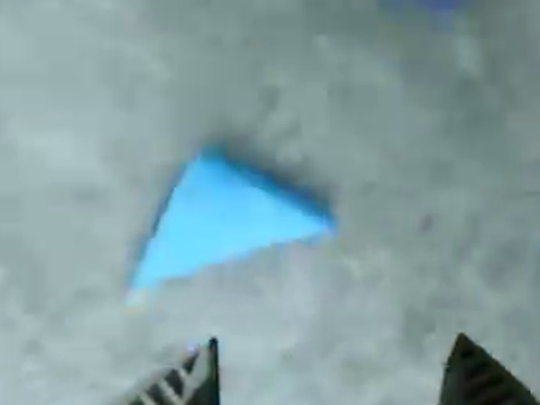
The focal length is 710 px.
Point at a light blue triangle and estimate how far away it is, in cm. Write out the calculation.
Position in the image: (221, 213)
Edges: (201, 149), (233, 257)
Size in pixels = sqrt((233 - 201)^2 + (257 - 149)^2) = 113 px
Physical size: about 2.6 cm
Depth = focal length * physical size / size in pixels = 710 * 2.6 / 113 = 16.3 cm
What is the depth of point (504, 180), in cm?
16.6
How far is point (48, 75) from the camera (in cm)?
15.4
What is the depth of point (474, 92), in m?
0.158
